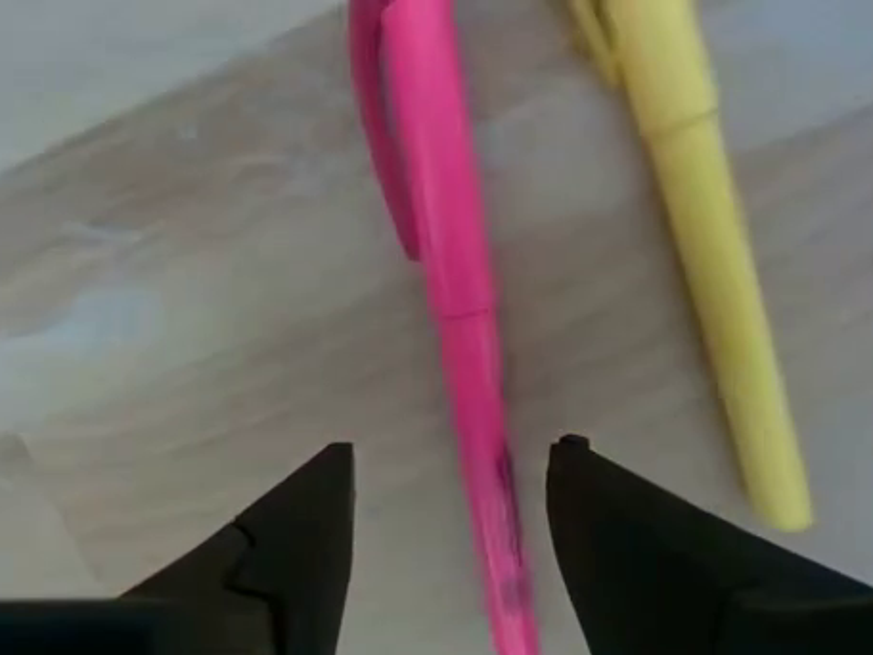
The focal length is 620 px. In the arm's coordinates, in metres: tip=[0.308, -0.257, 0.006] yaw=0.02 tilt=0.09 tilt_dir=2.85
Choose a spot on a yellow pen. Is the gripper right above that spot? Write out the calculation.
Yellow pen: at (707, 251)
Going straight down, the gripper lands at: (443, 418)
Gap right in the image ≈ 0.047 m
Gap up in the image ≈ 0.034 m
Image right, in the arm's axes = (cos(yaw), sin(yaw)) = (cos(0.02), sin(0.02)) = (1.000, 0.020)
Image up, in the arm's axes = (-sin(yaw), cos(yaw)) = (-0.020, 1.000)
Move = gap right × image right + gap up × image up = 0.047 × (1.000, 0.020) + 0.034 × (-0.020, 1.000) = (0.046, 0.035) m
Goal = tip + move = (0.308, -0.257) + (0.046, 0.035) = (0.354, -0.222) m
Distance to move = √(0.046² + 0.035²) = 0.058 m
Lined up (within 0.02 m)? 0.058 ≥ 0.02, so no
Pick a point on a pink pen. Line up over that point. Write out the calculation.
Pink pen: at (443, 288)
Going straight down, the gripper lands at: (443, 418)
Gap right in the image ≈ 0.000 m
Gap up in the image ≈ 0.027 m
Image right, in the arm's axes = (cos(yaw), sin(yaw)) = (cos(0.02), sin(0.02)) = (1.000, 0.020)
Image up, in the arm's axes = (-sin(yaw), cos(yaw)) = (-0.020, 1.000)
Move = gap right × image right + gap up × image up = 0.000 × (1.000, 0.020) + 0.027 × (-0.020, 1.000) = (-0.001, 0.027) m
Goal = tip + move = (0.308, -0.257) + (-0.001, 0.027) = (0.307, -0.230) m
Distance to move = √((-0.001)² + 0.027²) = 0.027 m
Lined up to begin with (within 0.02 m)? 0.027 ≥ 0.02, so no
